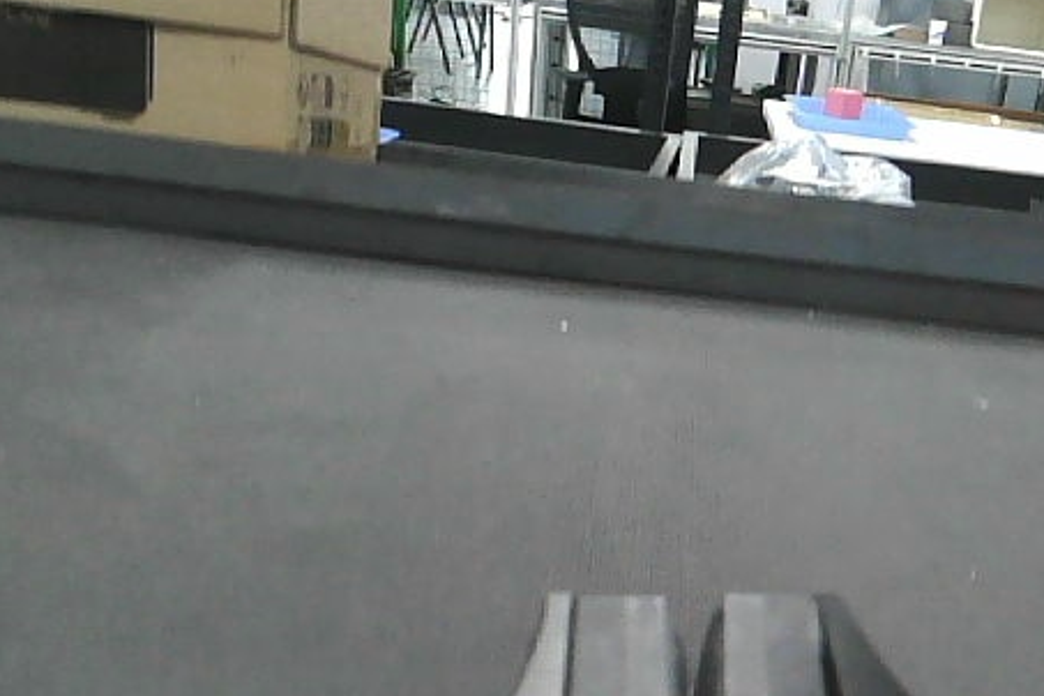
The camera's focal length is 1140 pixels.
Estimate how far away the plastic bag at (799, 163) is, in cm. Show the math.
Physical size ≈ 22.7 cm
Edge pixels: (743, 158), (903, 173)
Apparent size = √((903 − 743)² + (173 − 158)²) = 161 px
Depth = focal length × physical size / apparent size = 1140 × 22.7 / 161 = 160.7 cm
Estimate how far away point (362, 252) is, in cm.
92.0
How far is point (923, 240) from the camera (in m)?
0.903
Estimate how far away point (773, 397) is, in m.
0.741
